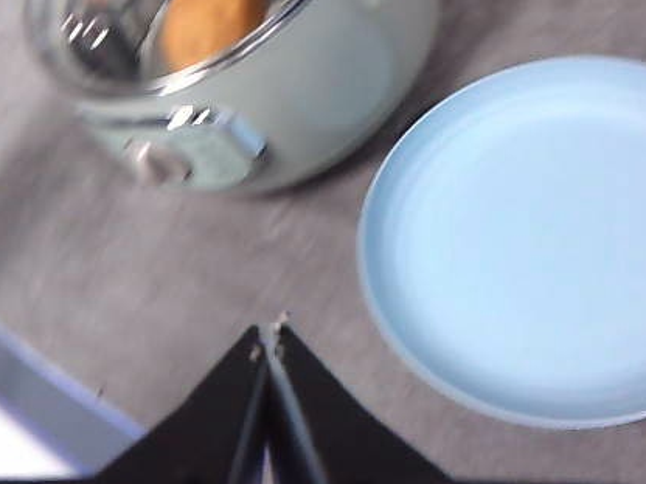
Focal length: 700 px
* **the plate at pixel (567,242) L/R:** right
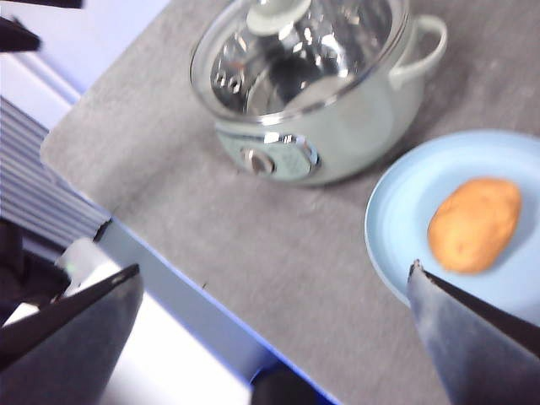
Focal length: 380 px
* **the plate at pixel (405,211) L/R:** right
